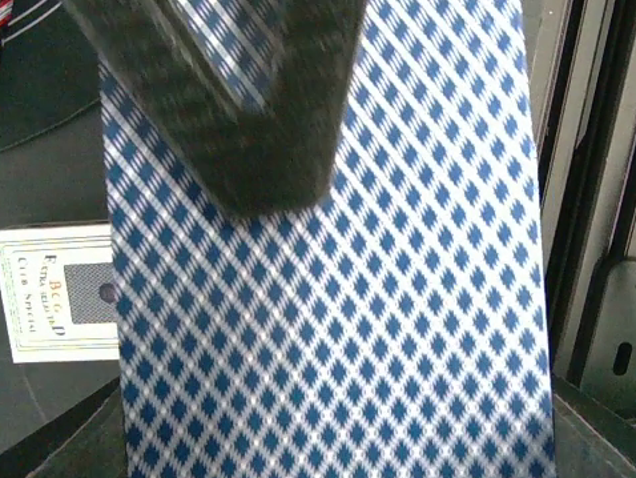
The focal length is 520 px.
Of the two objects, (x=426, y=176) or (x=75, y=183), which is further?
(x=75, y=183)

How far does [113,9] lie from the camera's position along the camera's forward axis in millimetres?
61

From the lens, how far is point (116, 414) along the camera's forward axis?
76 mm

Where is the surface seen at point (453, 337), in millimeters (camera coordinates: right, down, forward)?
(19, 14, 75)

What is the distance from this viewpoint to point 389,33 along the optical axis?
0.074 meters

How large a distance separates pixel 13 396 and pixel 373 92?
28.9 centimetres

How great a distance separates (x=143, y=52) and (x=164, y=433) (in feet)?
0.170

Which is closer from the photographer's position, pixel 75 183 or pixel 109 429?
pixel 109 429

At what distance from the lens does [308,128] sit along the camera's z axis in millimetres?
68

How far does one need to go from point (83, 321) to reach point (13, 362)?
65mm

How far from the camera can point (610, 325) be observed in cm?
23.4

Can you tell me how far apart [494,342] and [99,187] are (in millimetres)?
226

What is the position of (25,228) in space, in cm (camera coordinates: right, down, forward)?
(-13.5, -0.5, 24.5)

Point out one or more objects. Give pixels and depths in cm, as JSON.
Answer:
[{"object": "card", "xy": [351, 357], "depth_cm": 7.5}]

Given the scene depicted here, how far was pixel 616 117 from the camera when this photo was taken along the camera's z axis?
22.0cm

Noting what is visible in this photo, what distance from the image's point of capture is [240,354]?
7.5 centimetres

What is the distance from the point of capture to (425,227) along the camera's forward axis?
0.246 ft

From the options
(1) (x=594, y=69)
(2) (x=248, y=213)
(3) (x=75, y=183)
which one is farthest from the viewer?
(3) (x=75, y=183)
